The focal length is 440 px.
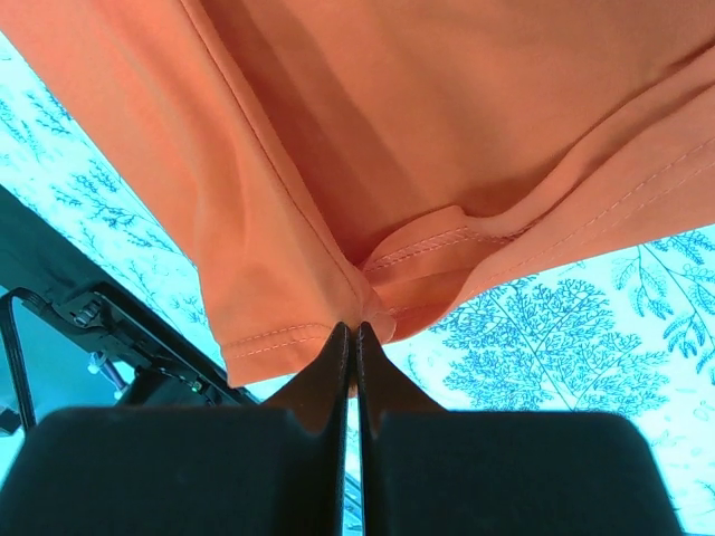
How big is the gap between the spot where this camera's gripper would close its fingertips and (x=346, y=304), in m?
0.009

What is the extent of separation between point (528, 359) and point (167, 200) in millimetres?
182

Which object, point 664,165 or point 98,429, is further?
point 664,165

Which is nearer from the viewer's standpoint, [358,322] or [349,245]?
[358,322]

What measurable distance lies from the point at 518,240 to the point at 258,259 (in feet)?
0.312

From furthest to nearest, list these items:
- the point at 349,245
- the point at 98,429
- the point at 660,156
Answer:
the point at 349,245
the point at 660,156
the point at 98,429

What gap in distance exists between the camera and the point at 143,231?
23.1cm

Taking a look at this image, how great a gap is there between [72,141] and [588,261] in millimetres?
227

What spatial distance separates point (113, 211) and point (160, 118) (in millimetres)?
89

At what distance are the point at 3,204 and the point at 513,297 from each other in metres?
0.282

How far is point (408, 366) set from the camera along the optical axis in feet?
0.816

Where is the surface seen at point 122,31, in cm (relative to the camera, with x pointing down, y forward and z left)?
(-7.8, 14.0, 7.6)

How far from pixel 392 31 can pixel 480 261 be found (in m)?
0.078

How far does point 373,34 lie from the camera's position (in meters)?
0.125

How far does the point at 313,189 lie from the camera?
16.9 cm

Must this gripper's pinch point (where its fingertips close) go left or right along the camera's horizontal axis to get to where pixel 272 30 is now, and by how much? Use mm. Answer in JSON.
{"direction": "left", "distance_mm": 25}

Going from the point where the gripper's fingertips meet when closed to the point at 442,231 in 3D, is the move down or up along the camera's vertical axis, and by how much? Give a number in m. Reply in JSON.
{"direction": "up", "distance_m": 0.034}

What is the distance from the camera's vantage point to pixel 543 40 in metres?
0.111

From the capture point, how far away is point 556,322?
19.1cm

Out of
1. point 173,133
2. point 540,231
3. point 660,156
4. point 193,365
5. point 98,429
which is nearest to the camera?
point 98,429

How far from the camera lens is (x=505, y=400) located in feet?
0.803

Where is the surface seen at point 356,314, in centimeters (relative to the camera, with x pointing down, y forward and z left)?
(1.4, 15.0, 0.0)

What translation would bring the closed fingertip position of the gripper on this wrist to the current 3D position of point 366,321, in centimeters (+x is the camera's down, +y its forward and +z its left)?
(-0.2, 0.4, -0.5)

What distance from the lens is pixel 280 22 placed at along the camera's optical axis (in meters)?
0.130

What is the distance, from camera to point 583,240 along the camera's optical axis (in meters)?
0.138

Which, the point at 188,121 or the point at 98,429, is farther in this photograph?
the point at 188,121

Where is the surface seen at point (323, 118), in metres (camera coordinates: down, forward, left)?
(-0.052, 0.149, 0.012)
